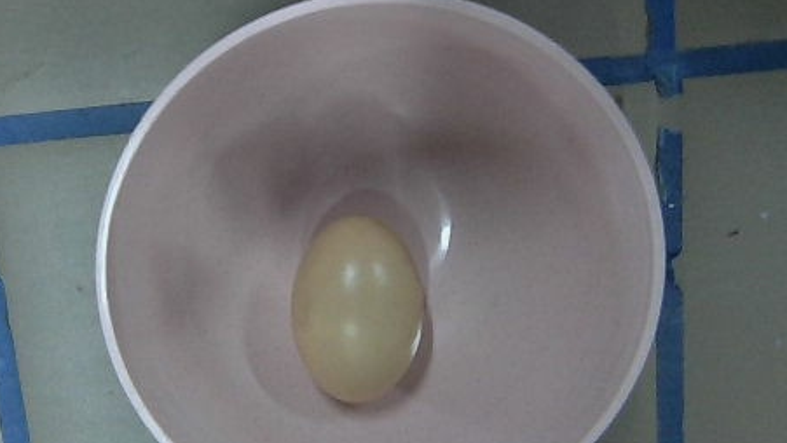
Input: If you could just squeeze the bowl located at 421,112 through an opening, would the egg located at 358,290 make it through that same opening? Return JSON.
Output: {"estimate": "yes"}
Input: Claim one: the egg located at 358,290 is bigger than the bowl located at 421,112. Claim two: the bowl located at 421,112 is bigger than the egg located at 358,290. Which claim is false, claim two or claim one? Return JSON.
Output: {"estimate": "claim one"}
